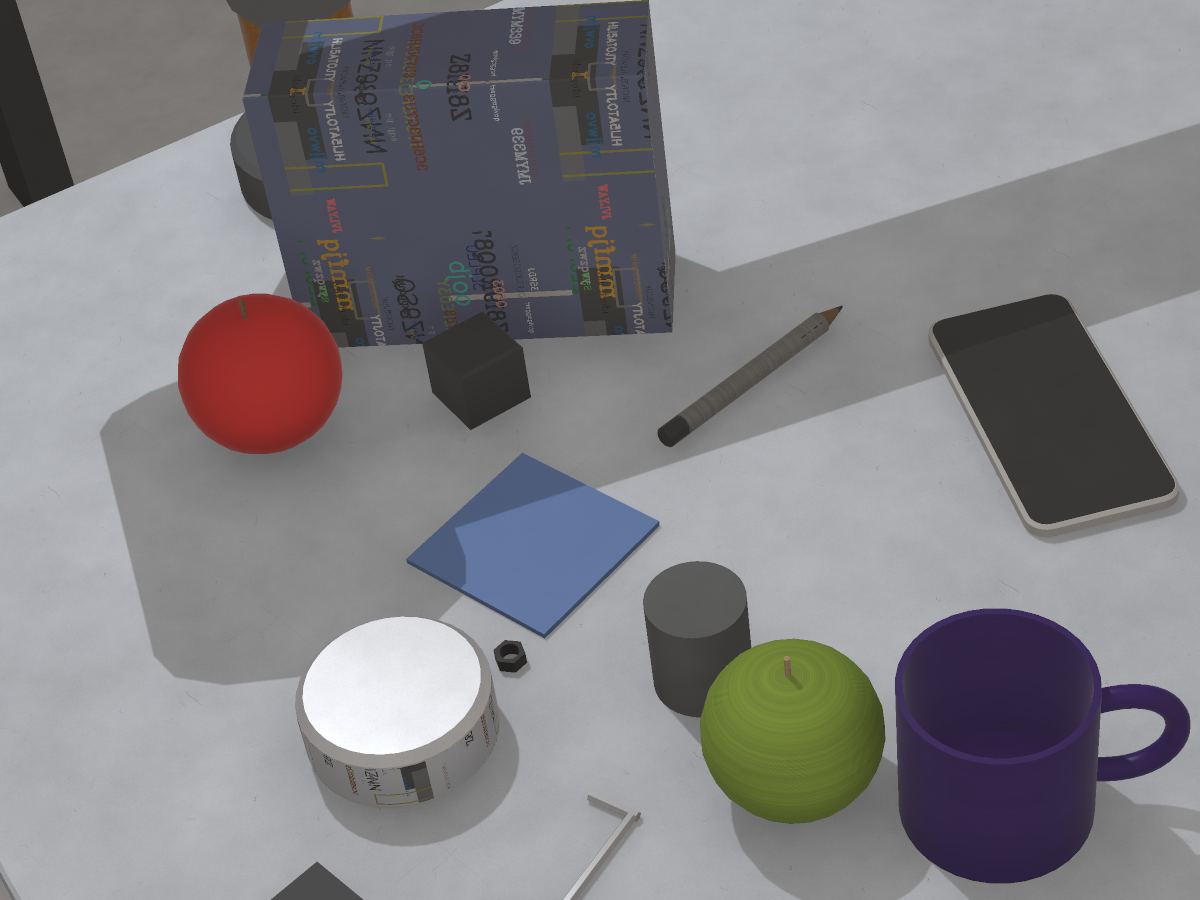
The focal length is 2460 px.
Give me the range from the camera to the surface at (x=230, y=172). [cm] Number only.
138.6

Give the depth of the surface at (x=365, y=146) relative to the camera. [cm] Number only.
117.5

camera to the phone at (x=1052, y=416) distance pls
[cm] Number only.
116.5

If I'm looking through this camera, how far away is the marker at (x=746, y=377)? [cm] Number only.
120.5

